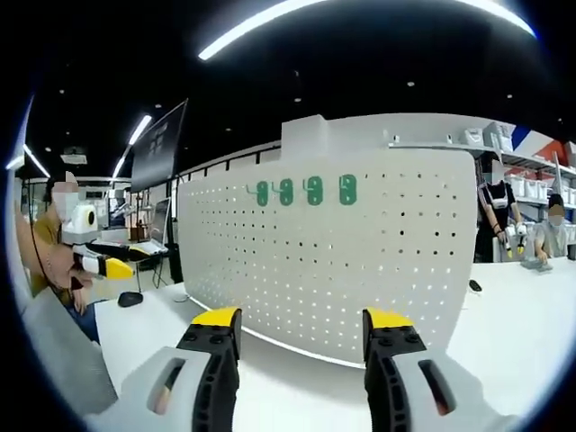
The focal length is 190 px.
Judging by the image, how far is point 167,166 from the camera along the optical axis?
614 mm

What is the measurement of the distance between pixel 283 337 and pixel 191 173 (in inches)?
231.70

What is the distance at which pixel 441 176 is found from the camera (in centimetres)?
20.0

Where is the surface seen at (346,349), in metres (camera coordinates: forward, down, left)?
(0.276, 0.229, -0.084)

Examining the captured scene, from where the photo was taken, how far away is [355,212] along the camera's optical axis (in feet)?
0.863

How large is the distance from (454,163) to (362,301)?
0.809ft

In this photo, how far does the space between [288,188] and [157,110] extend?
319.7 centimetres

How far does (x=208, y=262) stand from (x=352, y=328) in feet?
1.213

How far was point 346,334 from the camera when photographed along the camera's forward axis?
0.902 ft

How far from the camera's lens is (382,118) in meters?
2.389

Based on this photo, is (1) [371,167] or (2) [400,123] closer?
(1) [371,167]

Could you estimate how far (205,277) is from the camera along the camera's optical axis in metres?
0.455

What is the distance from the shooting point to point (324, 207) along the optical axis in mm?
285

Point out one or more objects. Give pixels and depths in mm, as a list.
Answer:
- dark hanging panel (159, 144): 658 mm

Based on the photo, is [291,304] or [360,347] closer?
[360,347]

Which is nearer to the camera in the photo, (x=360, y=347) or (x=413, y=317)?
(x=413, y=317)

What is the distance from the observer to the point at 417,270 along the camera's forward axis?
0.731 feet

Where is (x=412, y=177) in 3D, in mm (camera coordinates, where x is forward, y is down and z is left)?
(221, -59, -154)
